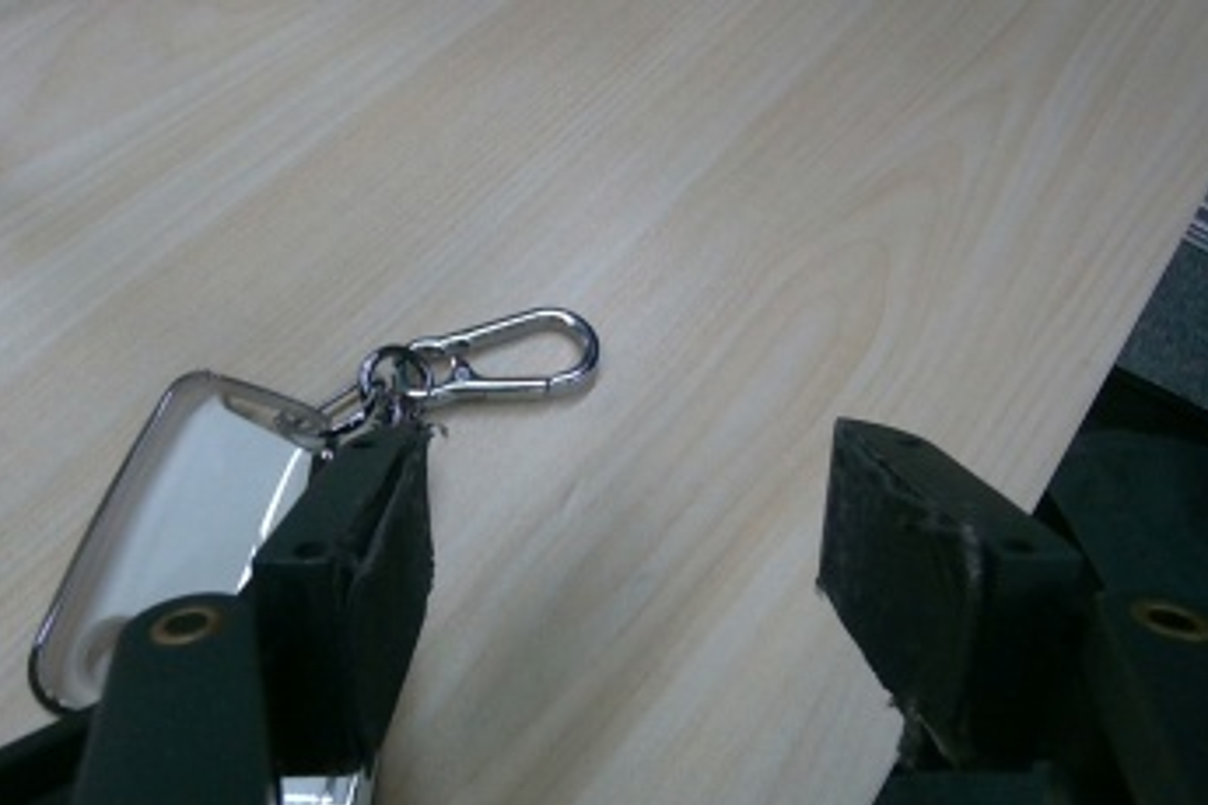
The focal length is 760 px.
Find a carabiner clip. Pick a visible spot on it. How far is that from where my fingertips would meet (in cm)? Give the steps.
Where the fingertips would meet: pixel (635, 470), depth ≈ 11.4 cm
Carabiner clip: pixel (439, 348), depth ≈ 16.7 cm
Ahead = object depth - fingertip depth = 16.7 - 11.4 = 5.3 cm
Right of the fingertips ≈ -3.8 cm
Down from the fingertips ≈ -2.3 cm
Straight-line distance = sqrt(ahead^2 + right^2 + down^2) = sqrt(5.3^2 + (-3.8)^2 + (-2.3)^2) = 6.9 cm
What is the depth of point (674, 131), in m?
0.206
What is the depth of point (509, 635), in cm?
14.6
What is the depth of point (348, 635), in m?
0.070
